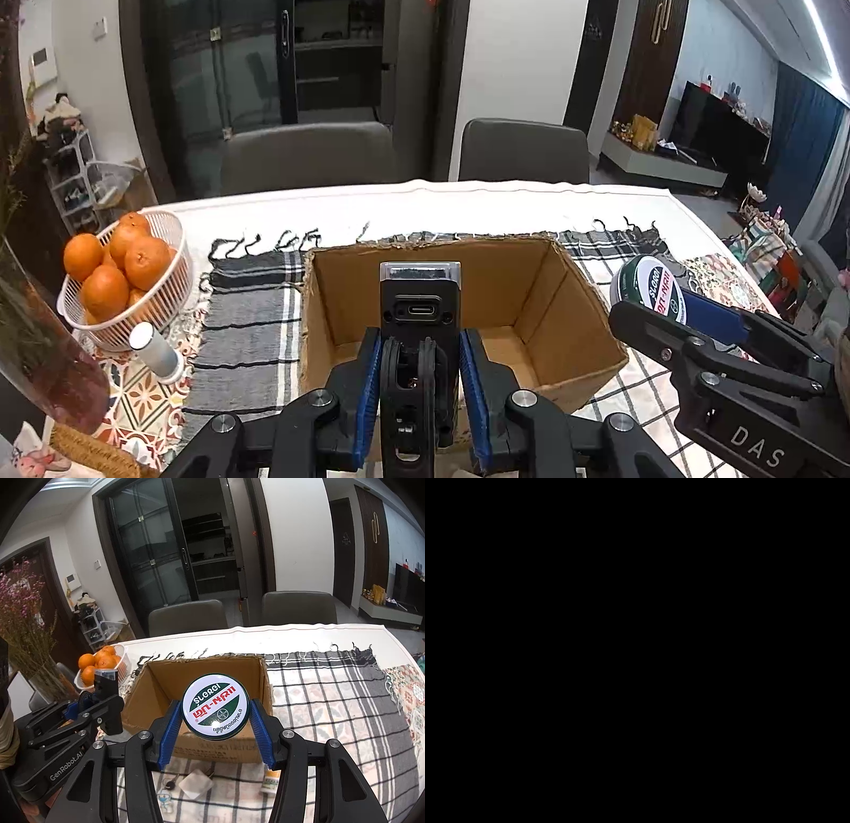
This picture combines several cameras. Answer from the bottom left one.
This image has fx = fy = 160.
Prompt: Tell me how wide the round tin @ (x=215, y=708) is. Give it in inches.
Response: Something like 1.7 inches.

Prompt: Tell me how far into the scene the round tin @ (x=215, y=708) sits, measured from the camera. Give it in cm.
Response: About 9.7 centimeters from the camera.

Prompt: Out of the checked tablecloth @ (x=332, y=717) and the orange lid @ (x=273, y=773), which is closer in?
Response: Closer: the orange lid

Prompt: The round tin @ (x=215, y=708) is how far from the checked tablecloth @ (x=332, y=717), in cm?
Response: Somewhere around 34.4 centimeters.

